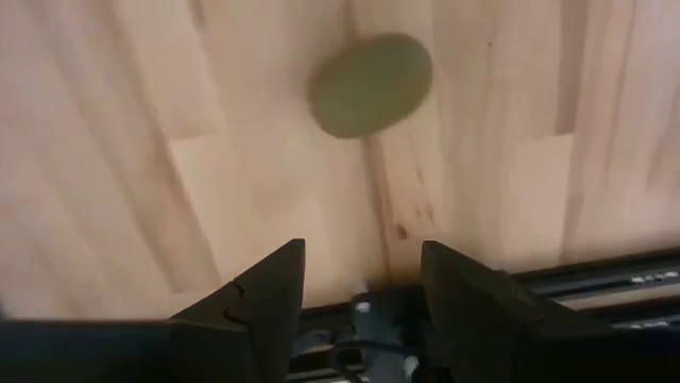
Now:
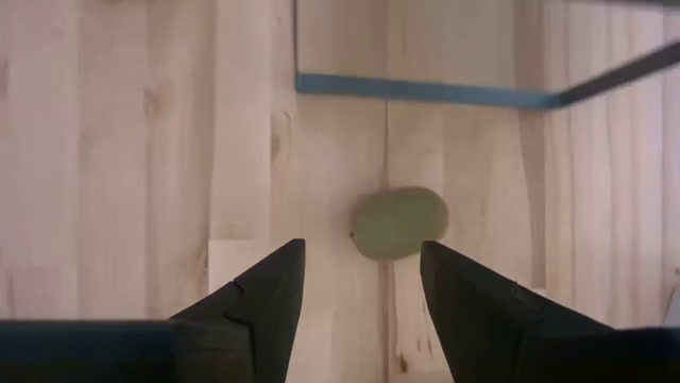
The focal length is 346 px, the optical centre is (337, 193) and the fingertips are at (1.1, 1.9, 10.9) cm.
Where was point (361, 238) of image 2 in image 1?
[326, 119]
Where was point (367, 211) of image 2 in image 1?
[329, 79]
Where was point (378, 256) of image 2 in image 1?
[354, 134]
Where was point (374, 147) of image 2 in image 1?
out of view
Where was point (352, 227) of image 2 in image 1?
[314, 103]
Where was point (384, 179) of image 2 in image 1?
[349, 21]
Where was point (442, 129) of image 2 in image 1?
out of view
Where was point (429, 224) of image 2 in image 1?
[409, 84]
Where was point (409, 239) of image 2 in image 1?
[387, 108]
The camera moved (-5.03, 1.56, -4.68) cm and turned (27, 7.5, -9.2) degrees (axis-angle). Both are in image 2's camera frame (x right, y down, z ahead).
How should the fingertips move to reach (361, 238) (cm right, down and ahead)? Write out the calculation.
Same point in image 1: (326, 119)
Lens distortion: small
With the camera's turn undone = (326, 119) rotated by (-27, -7.5, 9.2) degrees = (278, 280)
Disparity in x = 278 - 361 = -83 px
Pixels from centre = 278 - 337 = -59 px
Depth = (focal length × move right - pixels from centre × move ahead) / disparity = (346 × (-5.03) - (-59) × (-4.68)) / (-83) = (-1740.38 - 276.12) / (-83) = -2016.5 / (-83) = 24.3 cm
Right of the camera = (x - centre x) × depth / focal length = (361 - 337) × 24.3 / 346 = 1.7 cm
Down from the camera = (y - centre y) × depth / focal length = (238 - 193) × 24.3 / 346 = 3.2 cm
Offset = (right, down, depth) - fingertips = (1.7, 3.2, 24.3) - (1.1, 1.9, 10.9) = (0.6, 1.3, 13.4) cm
Between the fingers? no
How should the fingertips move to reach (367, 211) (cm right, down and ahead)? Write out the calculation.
Same point in image 1: (329, 79)
Lens distortion: small
With the camera's turn undone = (329, 79) rotated by (-27, -7.5, 9.2) degrees = (289, 242)
Disparity in x = 289 - 367 = -78 px
Pixels from centre = 289 - 337 = -48 px
Depth = (focal length × move right - pixels from centre × move ahead) / disparity = (346 × (-5.03) - (-48) × (-4.68)) / (-78) = (-1740.38 - 224.64) / (-78) = -1965.02 / (-78) = 25.2 cm
Right of the camera = (x - centre x) × depth / focal length = (367 - 337) × 25.2 / 346 = 2.2 cm
Down from the camera = (y - centre y) × depth / focal length = (211 - 193) × 25.2 / 346 = 1.3 cm
Offset = (right, down, depth) - fingertips = (2.2, 1.3, 25.2) - (1.1, 1.9, 10.9) = (1.1, -0.6, 14.3) cm
Between the fingers? no
